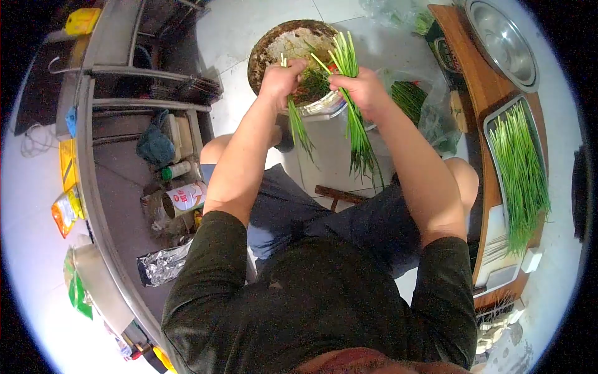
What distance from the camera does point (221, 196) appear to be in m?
0.313

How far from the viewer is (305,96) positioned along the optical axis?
1.956 feet

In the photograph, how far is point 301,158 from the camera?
2.834ft

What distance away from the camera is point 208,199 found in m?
0.314

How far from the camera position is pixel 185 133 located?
2.713 feet

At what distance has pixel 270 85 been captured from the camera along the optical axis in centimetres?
31.1

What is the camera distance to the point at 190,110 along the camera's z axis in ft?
2.773

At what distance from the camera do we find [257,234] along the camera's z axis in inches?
19.37
